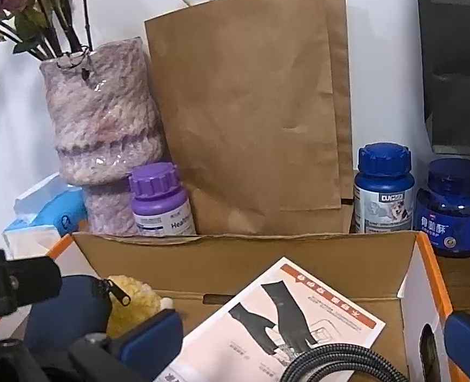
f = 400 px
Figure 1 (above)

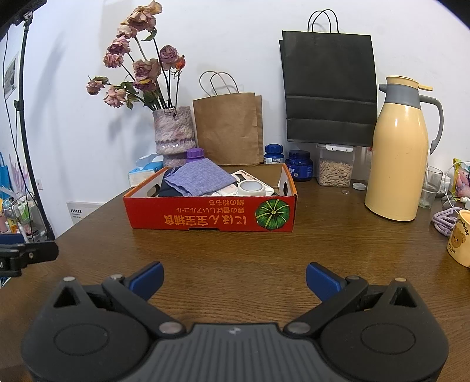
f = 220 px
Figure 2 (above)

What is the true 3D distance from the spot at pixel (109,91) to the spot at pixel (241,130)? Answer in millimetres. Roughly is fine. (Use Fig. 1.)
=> 148 mm.
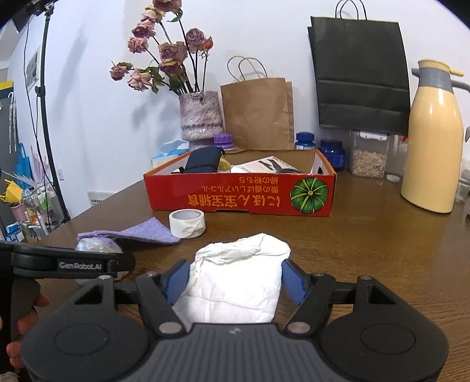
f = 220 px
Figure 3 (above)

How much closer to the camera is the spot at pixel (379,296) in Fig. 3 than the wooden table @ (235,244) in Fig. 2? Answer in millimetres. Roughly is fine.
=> 288 mm.
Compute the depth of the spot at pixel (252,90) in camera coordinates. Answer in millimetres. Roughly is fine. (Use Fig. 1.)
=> 372 mm.
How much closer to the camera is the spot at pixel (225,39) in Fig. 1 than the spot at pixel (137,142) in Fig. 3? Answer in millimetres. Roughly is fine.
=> 486 mm.
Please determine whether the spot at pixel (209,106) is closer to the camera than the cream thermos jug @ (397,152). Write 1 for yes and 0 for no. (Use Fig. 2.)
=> 0
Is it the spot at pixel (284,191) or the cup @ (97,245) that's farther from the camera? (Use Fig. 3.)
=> The spot at pixel (284,191).
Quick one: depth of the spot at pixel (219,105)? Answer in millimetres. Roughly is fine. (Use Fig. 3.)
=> 641 mm.
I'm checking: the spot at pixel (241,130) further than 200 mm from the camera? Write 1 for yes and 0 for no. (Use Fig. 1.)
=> 1
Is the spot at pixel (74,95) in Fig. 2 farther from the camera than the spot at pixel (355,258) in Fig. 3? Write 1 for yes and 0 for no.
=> 1
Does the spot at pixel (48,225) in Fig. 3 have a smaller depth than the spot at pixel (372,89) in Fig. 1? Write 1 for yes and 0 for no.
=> 0
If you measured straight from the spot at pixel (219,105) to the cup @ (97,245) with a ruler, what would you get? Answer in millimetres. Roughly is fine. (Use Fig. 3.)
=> 592 mm.
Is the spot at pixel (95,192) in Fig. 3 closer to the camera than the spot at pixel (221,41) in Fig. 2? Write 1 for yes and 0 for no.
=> 0
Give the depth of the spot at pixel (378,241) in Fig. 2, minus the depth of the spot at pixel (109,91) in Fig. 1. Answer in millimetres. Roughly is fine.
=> -71 mm.
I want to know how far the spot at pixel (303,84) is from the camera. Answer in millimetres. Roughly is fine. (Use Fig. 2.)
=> 479 mm.
